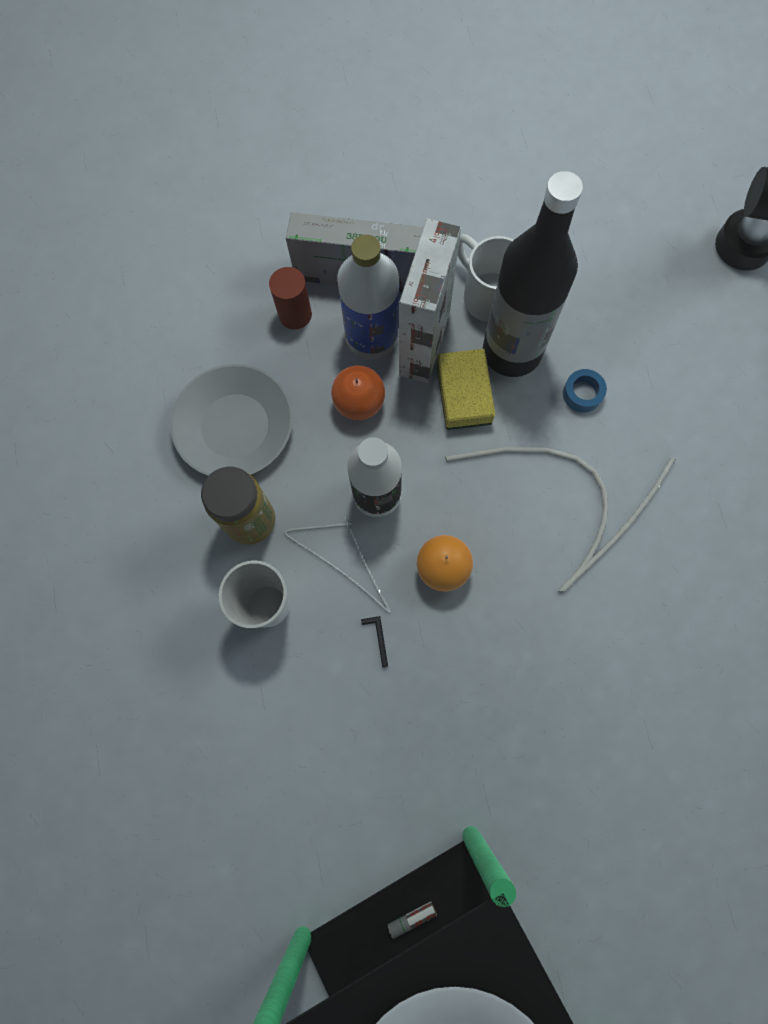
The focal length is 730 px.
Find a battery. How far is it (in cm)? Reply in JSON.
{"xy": [412, 920], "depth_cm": 74.2}
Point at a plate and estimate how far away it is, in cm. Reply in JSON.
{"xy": [231, 419], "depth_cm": 90.3}
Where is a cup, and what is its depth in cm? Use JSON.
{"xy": [254, 595], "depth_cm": 84.6}
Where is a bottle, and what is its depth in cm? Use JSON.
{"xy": [369, 299], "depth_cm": 79.5}
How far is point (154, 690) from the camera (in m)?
0.82
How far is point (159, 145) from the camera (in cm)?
101.4
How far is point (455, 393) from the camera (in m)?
0.88
